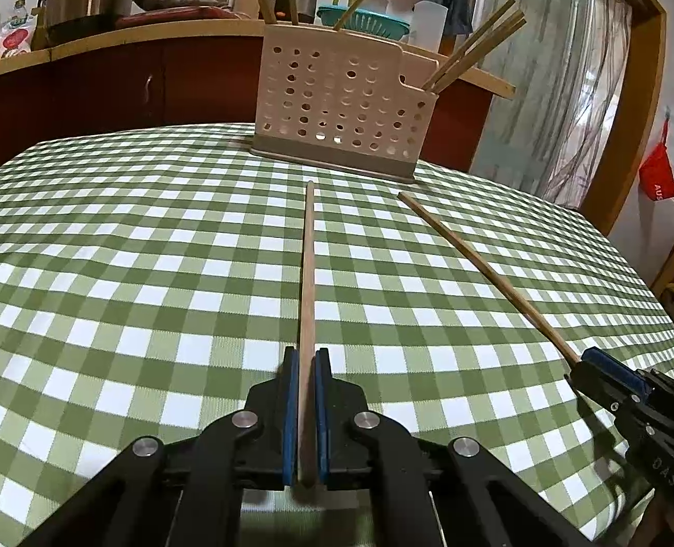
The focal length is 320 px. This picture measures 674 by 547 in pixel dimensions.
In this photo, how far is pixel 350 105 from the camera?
0.282 metres

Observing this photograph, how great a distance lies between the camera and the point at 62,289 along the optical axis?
123mm

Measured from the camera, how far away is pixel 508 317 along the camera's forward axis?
0.613 ft

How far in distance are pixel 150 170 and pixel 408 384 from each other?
28.3 centimetres

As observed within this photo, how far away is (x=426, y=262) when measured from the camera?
21.5 cm

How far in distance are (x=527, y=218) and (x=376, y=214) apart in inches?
9.45

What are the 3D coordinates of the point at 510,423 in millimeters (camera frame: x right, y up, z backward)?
(85, -70, -123)

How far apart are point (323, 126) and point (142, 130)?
267 millimetres

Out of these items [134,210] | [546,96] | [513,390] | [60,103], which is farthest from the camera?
[546,96]

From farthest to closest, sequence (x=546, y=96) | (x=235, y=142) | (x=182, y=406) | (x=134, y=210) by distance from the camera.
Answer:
(x=546, y=96)
(x=235, y=142)
(x=134, y=210)
(x=182, y=406)

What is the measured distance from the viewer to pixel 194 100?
566 millimetres

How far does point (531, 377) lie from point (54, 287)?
0.269 meters

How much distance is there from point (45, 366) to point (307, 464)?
0.392ft

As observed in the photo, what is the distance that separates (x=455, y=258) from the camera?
230 mm

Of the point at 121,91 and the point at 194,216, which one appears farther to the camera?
the point at 121,91

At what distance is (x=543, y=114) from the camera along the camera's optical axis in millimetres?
1294

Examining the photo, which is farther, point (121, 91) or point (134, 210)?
point (121, 91)

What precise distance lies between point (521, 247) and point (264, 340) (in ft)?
0.879

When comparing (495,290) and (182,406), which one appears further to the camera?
(495,290)

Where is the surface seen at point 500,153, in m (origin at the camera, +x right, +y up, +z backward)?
(0.892, 0.646, -1.470)

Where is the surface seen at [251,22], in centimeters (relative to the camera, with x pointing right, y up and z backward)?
(-15.2, 49.6, -46.4)

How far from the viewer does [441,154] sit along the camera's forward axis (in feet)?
2.254

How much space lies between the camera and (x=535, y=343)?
17.0cm
